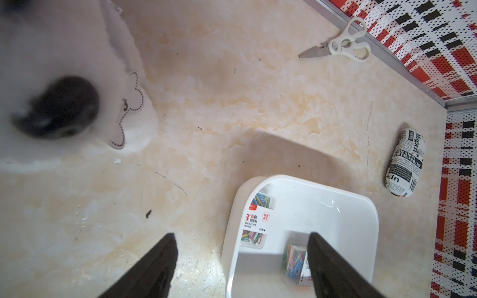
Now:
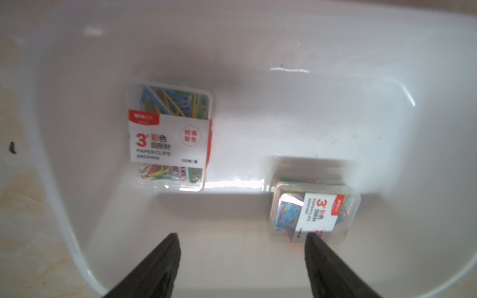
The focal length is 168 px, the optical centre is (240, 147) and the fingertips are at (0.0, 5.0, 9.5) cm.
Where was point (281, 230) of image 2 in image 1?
[292, 277]
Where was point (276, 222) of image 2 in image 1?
[291, 271]
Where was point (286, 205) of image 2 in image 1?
[296, 259]
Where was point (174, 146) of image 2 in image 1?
[258, 221]
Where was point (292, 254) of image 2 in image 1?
[298, 294]
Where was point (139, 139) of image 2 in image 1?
[246, 216]
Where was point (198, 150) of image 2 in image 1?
[267, 224]
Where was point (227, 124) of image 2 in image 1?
[276, 212]
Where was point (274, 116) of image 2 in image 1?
[290, 209]
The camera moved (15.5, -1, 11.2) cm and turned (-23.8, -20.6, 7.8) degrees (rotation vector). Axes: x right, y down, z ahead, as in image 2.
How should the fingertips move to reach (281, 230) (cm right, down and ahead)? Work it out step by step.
In image 1: (292, 277)
Lens distortion: small
Without the rotation = (292, 277) rotated by (23.8, 20.6, -7.8) degrees = (364, 191)
Shift in x = 364 - 281 = 83 px
Pixels from centre = 364 - 240 = 124 px
Depth = (focal length · move right - pixels from centre · move ahead) / shift = (168 · 15.5 - 124 · 11.2) / 83 = (2604 - 1388.8) / 83 = 1215.2 / 83 = 14.6 cm
Right of the camera ≈ 3.6 cm
Down from the camera ≈ 6.8 cm
Offset = (right, down, depth) - fingertips = (3.6, 6.8, 14.6) - (0.0, 5.0, 9.5) = (3.6, 1.8, 5.1) cm
Between the fingers? no
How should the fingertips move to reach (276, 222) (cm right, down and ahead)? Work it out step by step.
In image 1: (291, 271)
Lens distortion: small
Without the rotation = (291, 271) rotated by (23.8, 20.6, -7.8) degrees = (363, 186)
Shift in x = 363 - 276 = 87 px
Pixels from centre = 363 - 240 = 123 px
Depth = (focal length · move right - pixels from centre · move ahead) / shift = (168 · 15.5 - 123 · 11.2) / 87 = (2604 - 1377.6) / 87 = 1226.4 / 87 = 14.1 cm
Right of the camera ≈ 3.0 cm
Down from the camera ≈ 5.9 cm
Offset = (right, down, depth) - fingertips = (3.0, 5.9, 14.1) - (0.0, 5.0, 9.5) = (3.0, 0.9, 4.6) cm
Between the fingers? no
